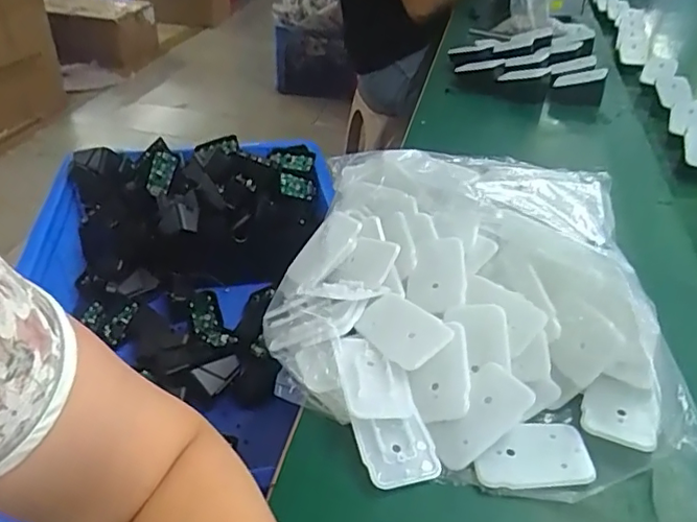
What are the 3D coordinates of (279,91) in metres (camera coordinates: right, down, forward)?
(-0.268, -0.660, 2.309)

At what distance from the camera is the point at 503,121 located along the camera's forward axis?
79.7 centimetres

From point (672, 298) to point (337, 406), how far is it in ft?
1.06

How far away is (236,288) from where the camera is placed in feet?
2.71

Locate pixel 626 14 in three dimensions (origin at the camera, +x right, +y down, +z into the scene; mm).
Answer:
(477, -424, 1023)

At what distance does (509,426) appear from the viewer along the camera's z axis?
0.36 metres

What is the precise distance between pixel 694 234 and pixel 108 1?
2.18m

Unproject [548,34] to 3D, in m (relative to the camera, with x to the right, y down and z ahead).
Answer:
(0.294, -0.333, 0.878)

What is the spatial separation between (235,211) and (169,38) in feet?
6.01

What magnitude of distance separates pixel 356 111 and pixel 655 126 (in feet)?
2.87

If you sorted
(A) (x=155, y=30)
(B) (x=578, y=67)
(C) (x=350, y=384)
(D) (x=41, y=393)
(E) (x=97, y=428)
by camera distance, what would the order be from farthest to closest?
(A) (x=155, y=30)
(B) (x=578, y=67)
(C) (x=350, y=384)
(E) (x=97, y=428)
(D) (x=41, y=393)

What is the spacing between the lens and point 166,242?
0.80m

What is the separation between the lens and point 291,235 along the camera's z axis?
0.79 m

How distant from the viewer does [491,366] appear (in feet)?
1.26

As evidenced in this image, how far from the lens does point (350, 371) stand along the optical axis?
38.3cm

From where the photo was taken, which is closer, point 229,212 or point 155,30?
point 229,212

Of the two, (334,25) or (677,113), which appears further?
(334,25)

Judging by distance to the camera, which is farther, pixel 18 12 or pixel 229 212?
pixel 18 12

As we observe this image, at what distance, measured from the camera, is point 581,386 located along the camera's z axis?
37.9cm

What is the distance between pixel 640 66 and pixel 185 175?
65.3cm

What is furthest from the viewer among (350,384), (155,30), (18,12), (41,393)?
(155,30)

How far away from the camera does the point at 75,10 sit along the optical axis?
7.227 feet

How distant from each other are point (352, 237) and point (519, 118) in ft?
1.44
